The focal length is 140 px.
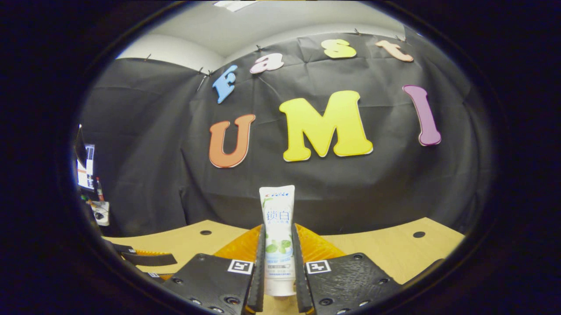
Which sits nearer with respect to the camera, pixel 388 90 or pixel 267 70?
pixel 388 90

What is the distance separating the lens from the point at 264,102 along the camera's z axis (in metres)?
0.71

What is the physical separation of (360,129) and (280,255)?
0.55 metres

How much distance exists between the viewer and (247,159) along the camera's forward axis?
675 millimetres

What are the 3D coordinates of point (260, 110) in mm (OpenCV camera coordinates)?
(-111, -313, 709)

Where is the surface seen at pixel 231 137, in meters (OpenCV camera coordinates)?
(-0.279, -0.153, 0.748)

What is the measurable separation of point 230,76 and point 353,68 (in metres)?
0.90

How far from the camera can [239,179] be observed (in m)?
0.66

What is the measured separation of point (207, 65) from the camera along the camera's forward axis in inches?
41.92

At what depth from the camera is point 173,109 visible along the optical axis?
0.84 m

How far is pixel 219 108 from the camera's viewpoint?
85.3cm

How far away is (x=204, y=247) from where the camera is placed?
35.4cm

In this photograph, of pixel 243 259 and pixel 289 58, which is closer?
pixel 243 259

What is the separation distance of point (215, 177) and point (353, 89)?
87.3cm

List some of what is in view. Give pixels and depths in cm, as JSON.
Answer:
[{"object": "toothpaste", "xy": [277, 236], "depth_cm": 10.1}]

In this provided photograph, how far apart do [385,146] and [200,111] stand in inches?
47.97

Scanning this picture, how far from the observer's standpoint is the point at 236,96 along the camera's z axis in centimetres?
80.6

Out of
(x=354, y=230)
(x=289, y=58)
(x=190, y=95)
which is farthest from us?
(x=190, y=95)
